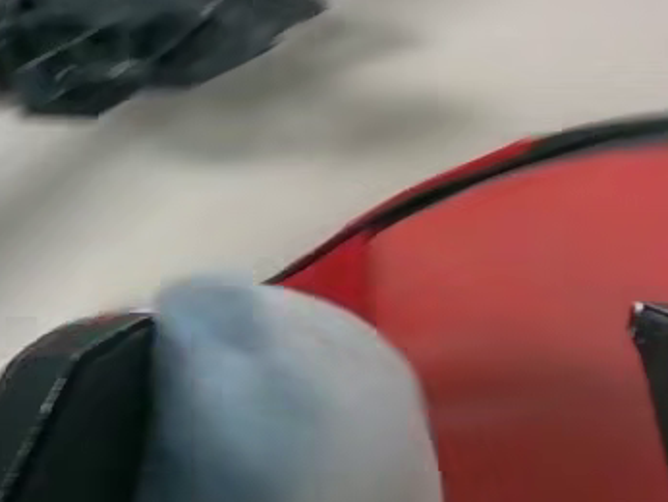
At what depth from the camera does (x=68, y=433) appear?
0.068 metres

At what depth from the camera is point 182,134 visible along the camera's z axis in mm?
317

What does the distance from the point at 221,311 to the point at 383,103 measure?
19.5cm

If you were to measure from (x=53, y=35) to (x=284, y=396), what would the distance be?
20.1cm

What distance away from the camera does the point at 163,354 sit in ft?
0.305

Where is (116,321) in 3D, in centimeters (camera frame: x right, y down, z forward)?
(-2.6, 0.8, 8.8)

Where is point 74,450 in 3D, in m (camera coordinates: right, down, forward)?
(-0.024, 0.018, 0.069)

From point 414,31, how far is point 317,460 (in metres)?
0.238

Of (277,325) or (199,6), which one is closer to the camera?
(277,325)

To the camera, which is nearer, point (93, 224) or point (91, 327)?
point (91, 327)

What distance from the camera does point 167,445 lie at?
0.287 ft

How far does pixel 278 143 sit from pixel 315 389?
0.206 meters

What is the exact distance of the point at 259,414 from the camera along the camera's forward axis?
8.7 cm

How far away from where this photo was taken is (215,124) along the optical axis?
31.1cm

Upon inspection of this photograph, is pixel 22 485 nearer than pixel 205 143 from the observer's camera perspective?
Yes

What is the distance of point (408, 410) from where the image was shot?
10.2 centimetres

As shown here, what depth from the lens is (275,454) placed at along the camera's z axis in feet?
0.279

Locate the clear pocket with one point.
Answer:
(277, 466)
